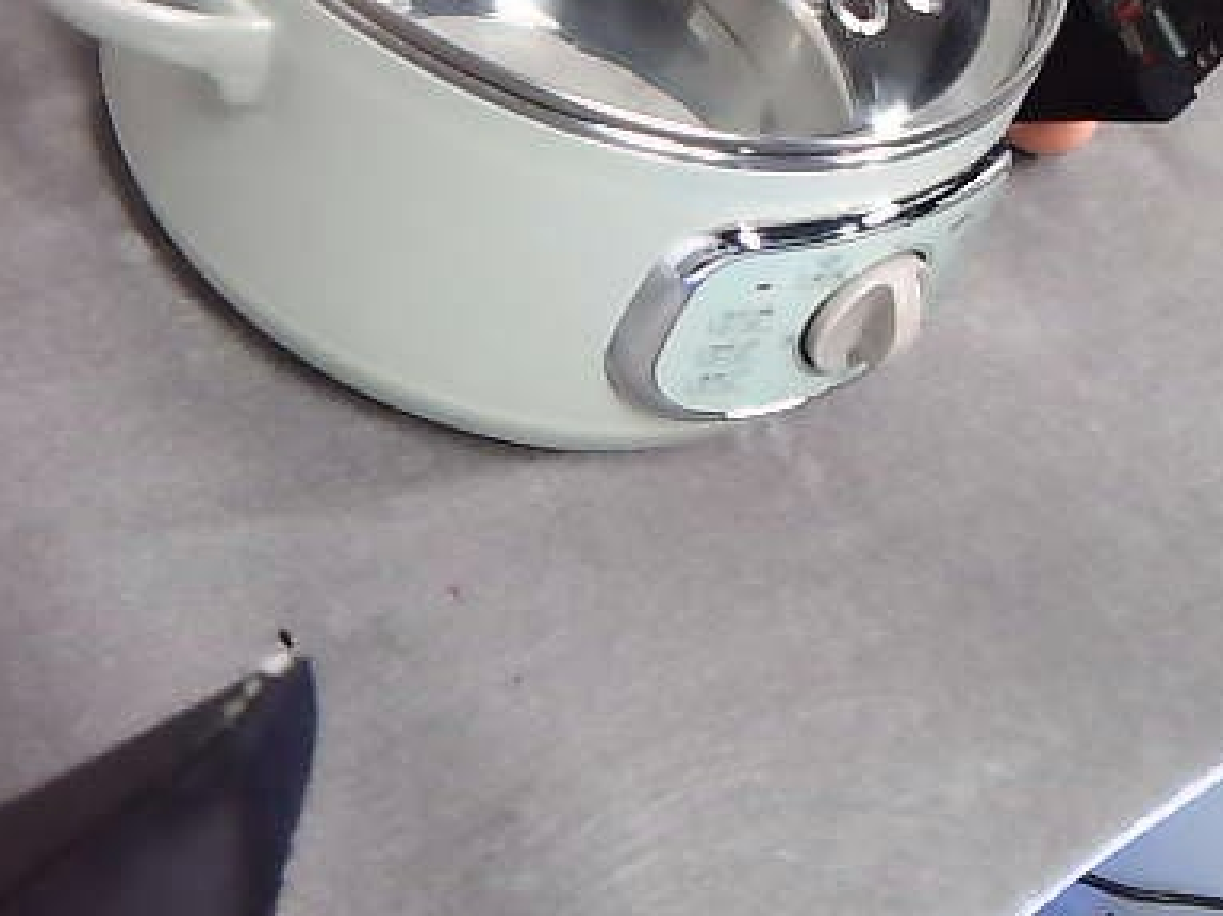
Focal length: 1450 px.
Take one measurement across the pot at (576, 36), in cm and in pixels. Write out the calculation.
Actual size: about 22.9 cm
Edge pixels: (100, 43), (1045, 43)
Size in the image = 1045 - 100 = 945 px
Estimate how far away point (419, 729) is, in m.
0.363
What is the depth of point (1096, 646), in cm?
45.3
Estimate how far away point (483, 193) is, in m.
0.319
